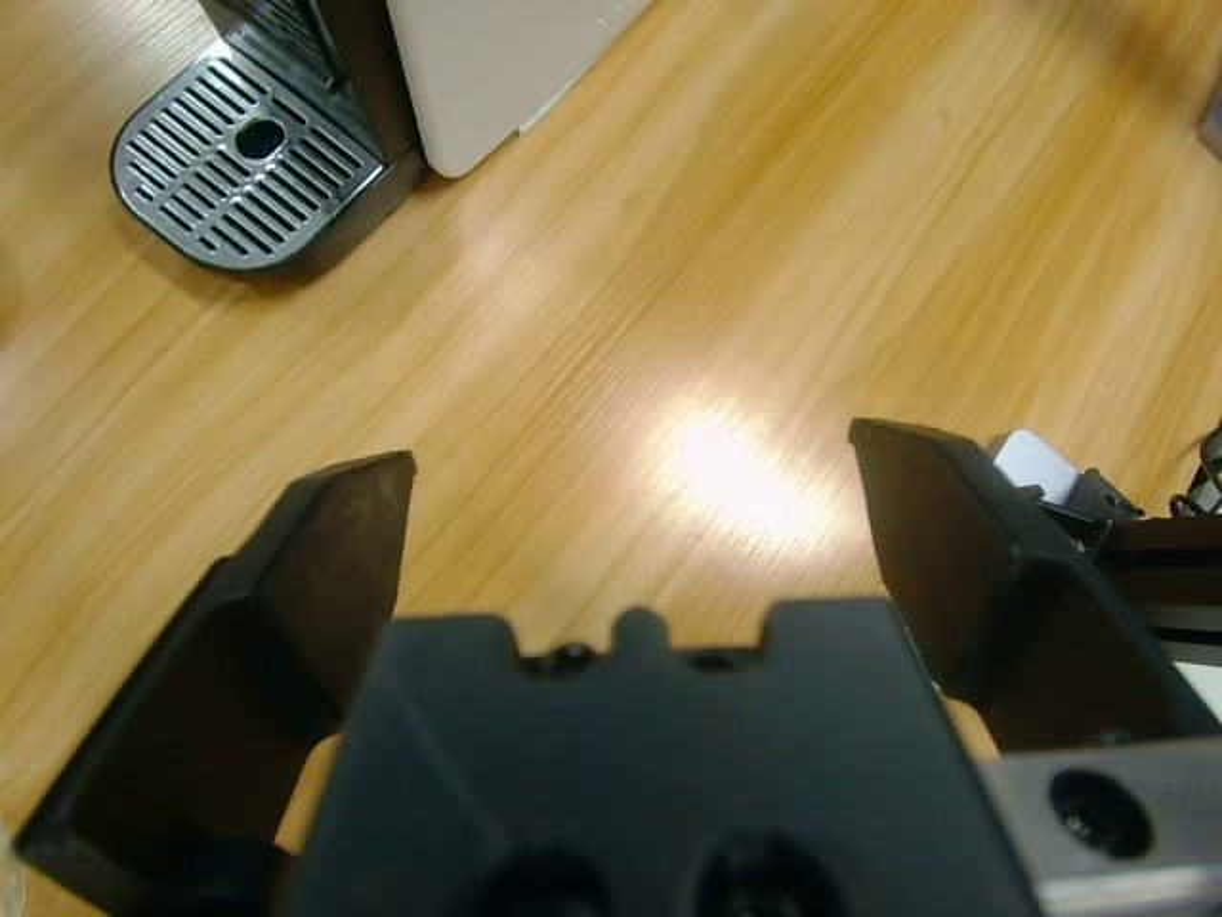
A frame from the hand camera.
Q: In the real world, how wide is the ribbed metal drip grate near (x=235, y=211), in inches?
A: around 3.3 inches
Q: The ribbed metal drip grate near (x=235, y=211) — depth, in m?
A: around 0.208 meters
